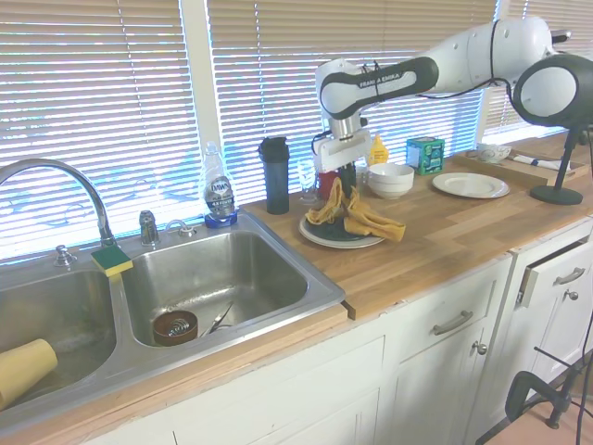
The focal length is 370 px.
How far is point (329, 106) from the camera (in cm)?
79.0
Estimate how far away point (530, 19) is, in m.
0.588
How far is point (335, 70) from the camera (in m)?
0.867
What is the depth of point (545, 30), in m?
0.586
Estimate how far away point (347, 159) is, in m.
0.965
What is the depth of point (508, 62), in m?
0.610
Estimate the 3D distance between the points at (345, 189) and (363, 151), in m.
0.114
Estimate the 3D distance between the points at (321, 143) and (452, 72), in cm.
33.5
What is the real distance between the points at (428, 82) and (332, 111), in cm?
20.6
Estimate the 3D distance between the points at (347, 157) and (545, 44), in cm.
47.2
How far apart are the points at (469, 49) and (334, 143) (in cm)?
36.8
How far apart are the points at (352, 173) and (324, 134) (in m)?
0.142
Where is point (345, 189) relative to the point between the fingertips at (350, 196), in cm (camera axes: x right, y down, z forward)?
-1.7, -1.7, -1.0
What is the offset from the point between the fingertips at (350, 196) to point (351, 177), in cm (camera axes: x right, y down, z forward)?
-0.1, -4.8, -2.6
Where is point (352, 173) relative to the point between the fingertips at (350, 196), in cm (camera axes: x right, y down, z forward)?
0.1, -5.8, -2.6
